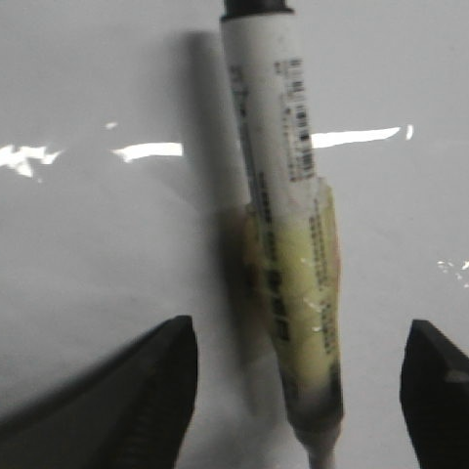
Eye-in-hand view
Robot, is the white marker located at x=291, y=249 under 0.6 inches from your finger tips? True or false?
false
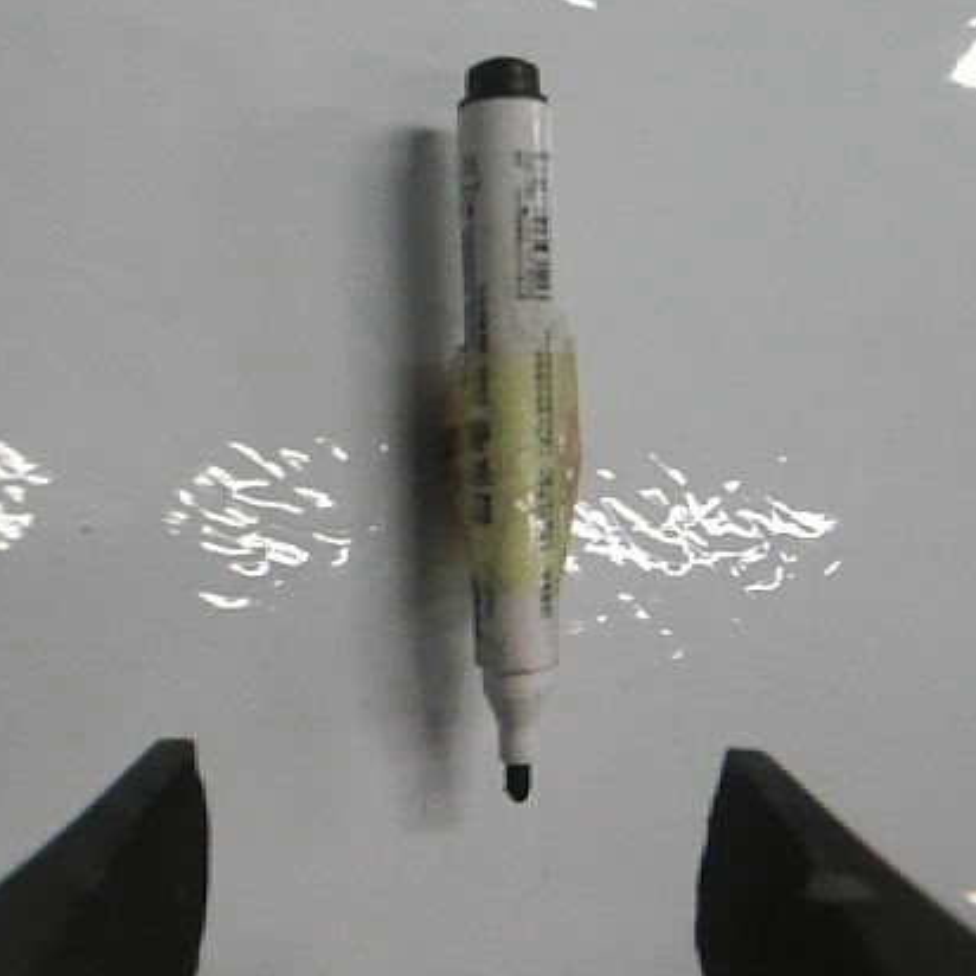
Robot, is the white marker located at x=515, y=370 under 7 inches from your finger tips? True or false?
true
